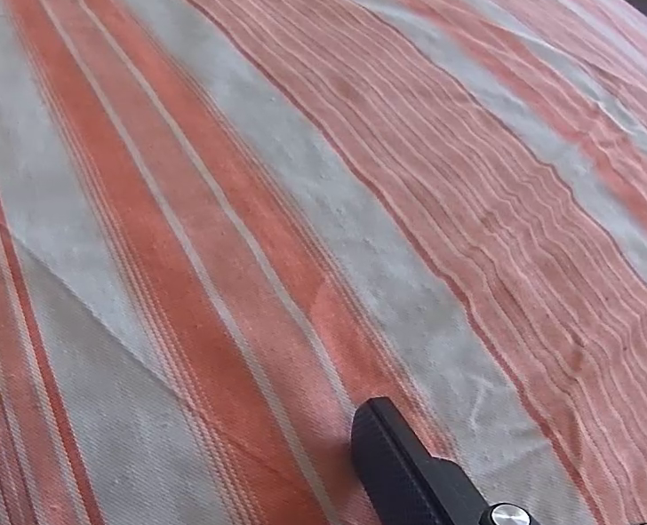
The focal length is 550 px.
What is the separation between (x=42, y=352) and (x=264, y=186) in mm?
84

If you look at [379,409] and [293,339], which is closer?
[379,409]

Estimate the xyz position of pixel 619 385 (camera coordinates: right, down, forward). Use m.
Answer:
(0.097, 0.037, 0.154)

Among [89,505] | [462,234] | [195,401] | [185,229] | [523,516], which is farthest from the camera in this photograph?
[462,234]

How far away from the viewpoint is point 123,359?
12.5cm

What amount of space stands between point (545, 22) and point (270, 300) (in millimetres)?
287

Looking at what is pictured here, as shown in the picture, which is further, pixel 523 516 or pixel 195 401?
pixel 195 401

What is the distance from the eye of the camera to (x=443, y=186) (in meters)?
0.187

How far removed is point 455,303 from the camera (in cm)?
15.7

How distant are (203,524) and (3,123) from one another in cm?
14.9

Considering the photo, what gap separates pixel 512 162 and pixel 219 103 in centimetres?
11.6

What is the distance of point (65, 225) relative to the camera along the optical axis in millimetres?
144

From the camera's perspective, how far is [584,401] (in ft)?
0.480

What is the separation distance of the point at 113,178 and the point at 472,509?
13.7 cm

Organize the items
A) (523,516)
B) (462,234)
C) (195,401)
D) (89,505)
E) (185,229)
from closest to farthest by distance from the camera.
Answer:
(523,516), (89,505), (195,401), (185,229), (462,234)

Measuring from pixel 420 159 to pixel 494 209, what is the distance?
32 mm

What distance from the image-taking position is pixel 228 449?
0.118 meters

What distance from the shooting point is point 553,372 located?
0.151m

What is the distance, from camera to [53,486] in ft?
0.334

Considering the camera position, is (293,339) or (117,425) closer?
(117,425)

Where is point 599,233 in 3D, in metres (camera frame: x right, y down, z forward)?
(0.109, -0.011, 0.193)

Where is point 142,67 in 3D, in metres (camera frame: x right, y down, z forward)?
(-0.068, -0.078, 0.198)

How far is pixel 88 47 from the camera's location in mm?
202
